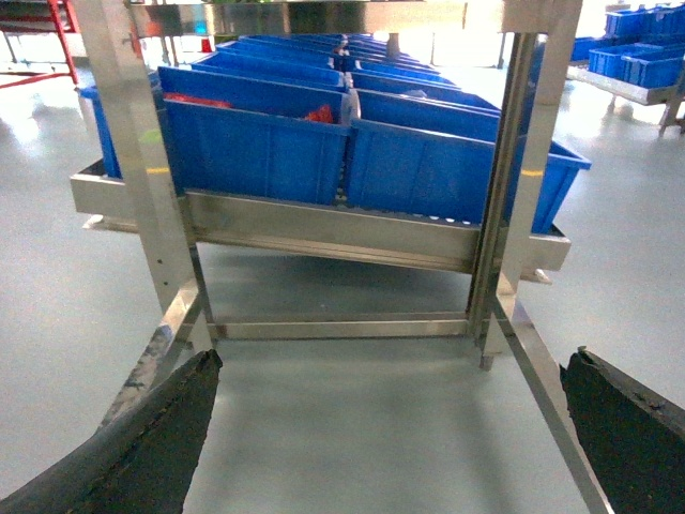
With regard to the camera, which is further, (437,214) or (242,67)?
(242,67)

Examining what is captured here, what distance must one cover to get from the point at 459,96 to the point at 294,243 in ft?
3.023

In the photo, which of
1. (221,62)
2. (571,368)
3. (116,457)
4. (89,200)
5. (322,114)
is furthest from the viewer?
(221,62)

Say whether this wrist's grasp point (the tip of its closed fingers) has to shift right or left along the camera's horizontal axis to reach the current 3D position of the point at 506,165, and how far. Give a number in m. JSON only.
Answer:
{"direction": "right", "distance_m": 0.256}

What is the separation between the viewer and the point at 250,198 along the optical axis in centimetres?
82.5

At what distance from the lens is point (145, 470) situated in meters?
0.075

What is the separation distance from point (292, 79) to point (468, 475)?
1.285 metres

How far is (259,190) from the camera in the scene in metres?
0.861

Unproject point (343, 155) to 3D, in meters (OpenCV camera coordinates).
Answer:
(-0.011, -0.218, 0.844)

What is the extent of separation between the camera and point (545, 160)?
0.667 meters

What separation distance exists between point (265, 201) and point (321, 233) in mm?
125

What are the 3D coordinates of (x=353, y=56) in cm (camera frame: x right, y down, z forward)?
(2.4, -101.6, 205.9)

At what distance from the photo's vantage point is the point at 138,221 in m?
0.766

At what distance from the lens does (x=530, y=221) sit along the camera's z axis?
71.5 cm

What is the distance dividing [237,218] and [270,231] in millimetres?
68

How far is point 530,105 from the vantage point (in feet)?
2.061

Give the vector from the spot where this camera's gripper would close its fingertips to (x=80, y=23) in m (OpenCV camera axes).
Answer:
(-0.348, -0.333, 0.440)

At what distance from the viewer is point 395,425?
0.783m

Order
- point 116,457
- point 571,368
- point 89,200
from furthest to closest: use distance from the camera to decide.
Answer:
point 89,200 → point 571,368 → point 116,457

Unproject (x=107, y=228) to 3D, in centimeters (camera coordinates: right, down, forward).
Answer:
(-48.5, -7.7, 85.9)

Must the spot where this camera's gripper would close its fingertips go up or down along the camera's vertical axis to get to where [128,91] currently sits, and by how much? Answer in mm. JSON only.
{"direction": "up", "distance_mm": 268}

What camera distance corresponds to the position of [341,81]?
1.277m

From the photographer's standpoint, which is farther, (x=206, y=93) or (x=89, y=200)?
(x=206, y=93)

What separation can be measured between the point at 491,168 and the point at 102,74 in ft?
2.054

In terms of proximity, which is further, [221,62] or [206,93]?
[221,62]

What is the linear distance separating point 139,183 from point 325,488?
0.590 metres

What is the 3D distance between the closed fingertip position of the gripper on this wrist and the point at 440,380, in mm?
827
